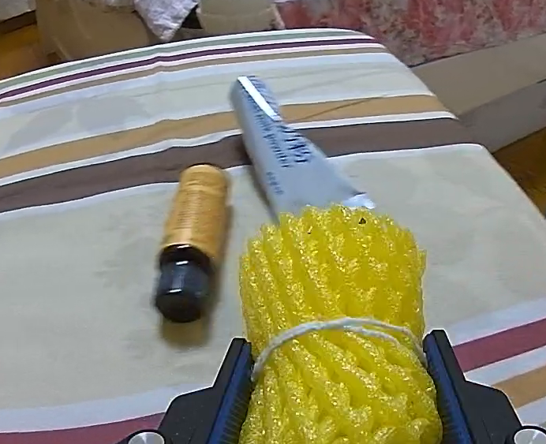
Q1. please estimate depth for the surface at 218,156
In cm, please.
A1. About 25 centimeters

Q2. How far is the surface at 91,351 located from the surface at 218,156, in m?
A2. About 0.13 meters

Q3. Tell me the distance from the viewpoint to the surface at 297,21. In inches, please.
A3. About 25 inches

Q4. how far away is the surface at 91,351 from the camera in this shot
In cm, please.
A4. About 17 centimeters

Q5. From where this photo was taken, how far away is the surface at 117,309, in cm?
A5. About 18 centimeters

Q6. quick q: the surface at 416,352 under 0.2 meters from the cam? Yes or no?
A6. Yes

